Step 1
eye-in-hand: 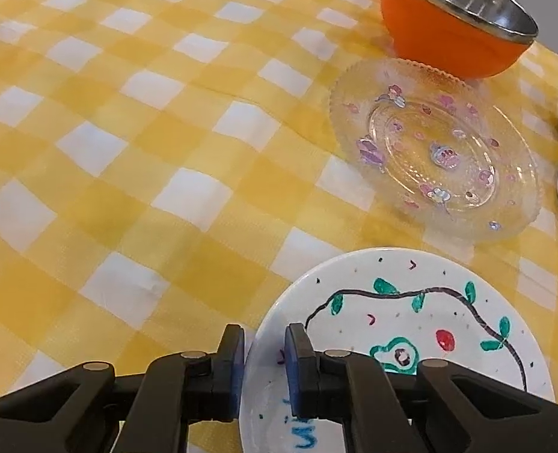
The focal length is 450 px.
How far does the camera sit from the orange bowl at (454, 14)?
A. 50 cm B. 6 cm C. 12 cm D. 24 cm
D.
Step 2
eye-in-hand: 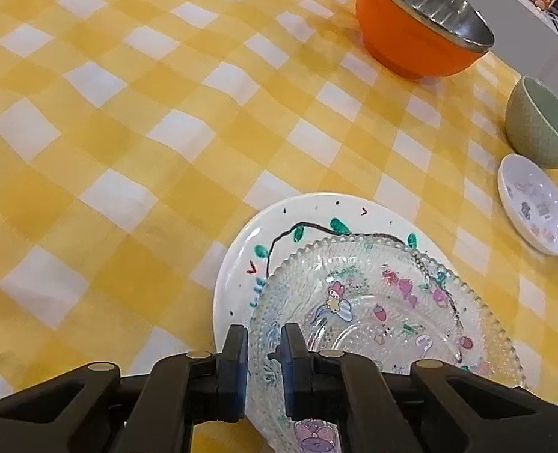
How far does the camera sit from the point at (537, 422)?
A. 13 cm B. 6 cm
B.
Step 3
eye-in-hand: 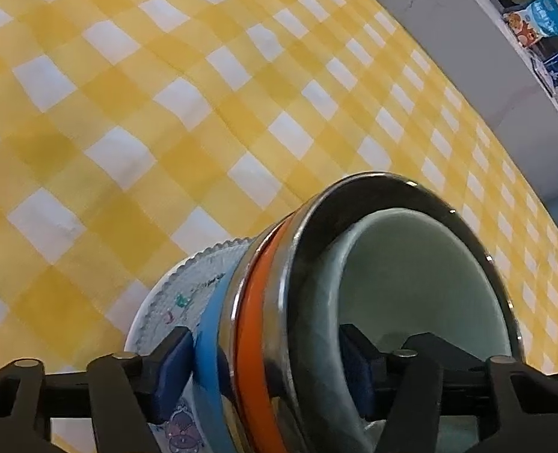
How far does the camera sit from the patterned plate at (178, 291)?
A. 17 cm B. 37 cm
A.
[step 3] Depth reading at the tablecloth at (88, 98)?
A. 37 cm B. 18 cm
B.
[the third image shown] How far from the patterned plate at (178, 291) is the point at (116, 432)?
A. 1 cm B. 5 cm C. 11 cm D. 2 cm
C.
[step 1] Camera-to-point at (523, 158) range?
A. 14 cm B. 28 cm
B.
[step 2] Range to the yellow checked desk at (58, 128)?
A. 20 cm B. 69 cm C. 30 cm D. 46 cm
A.
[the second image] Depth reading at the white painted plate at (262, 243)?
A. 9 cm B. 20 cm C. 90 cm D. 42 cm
B.
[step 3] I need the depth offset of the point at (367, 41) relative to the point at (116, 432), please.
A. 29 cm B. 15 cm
A.
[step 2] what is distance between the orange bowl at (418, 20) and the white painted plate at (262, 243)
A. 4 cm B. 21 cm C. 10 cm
B.
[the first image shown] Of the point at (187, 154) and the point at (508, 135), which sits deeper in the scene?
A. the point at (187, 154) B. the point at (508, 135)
B.
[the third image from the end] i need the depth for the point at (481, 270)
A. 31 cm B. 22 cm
B.
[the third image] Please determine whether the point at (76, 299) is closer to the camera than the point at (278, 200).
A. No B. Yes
B.
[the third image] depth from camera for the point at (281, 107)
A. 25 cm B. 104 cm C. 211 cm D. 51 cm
A.
